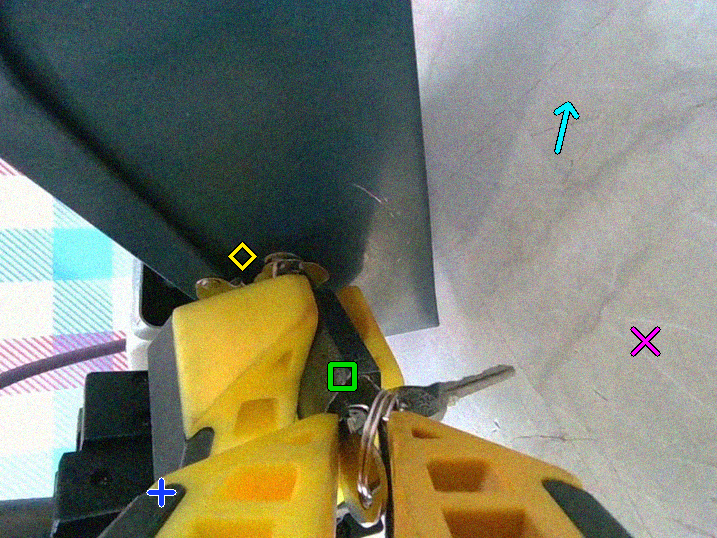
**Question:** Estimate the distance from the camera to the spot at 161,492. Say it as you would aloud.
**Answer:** Six centimetres.

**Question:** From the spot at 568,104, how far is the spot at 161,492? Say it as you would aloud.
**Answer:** Fifteen centimetres.

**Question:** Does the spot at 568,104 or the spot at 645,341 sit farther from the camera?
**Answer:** The spot at 568,104.

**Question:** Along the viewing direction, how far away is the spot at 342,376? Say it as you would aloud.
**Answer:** Nine centimetres.

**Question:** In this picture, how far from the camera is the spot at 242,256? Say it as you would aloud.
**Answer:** Eleven centimetres.

